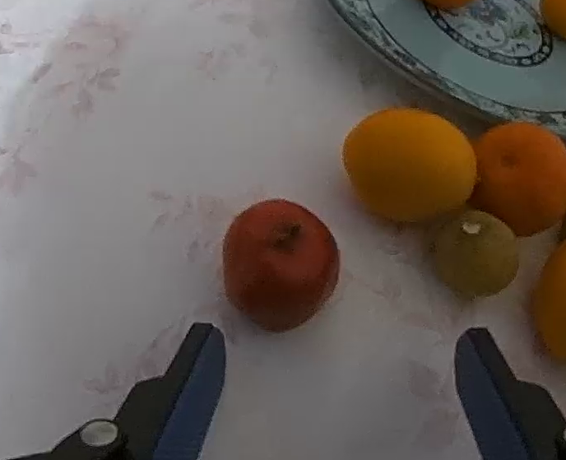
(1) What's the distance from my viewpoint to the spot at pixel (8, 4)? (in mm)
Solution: 185 millimeters
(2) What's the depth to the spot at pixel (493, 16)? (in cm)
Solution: 20.7 centimeters
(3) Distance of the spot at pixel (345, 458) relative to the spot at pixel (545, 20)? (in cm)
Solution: 20.9 centimeters
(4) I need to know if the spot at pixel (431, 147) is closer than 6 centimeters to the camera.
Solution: no
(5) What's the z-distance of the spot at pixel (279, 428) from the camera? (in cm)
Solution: 12.1 centimeters
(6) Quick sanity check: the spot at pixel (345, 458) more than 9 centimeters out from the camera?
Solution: yes
